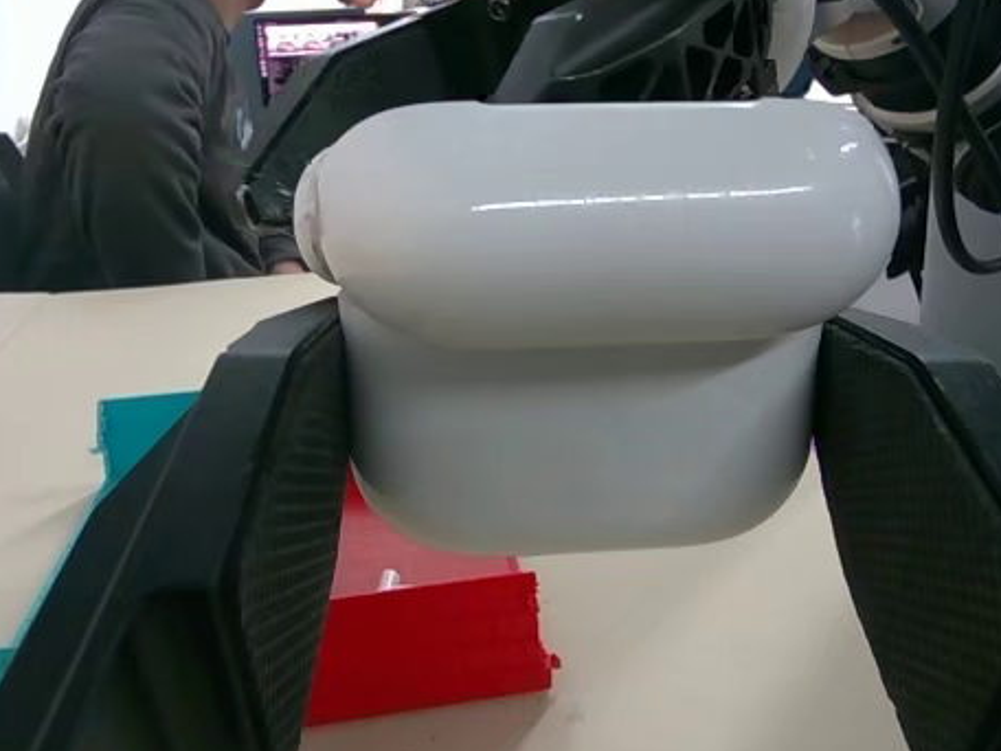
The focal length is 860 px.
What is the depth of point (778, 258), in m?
0.08
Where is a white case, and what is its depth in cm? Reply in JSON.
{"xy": [589, 326], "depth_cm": 7.9}
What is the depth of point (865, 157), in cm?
8.2
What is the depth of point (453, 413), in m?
0.09
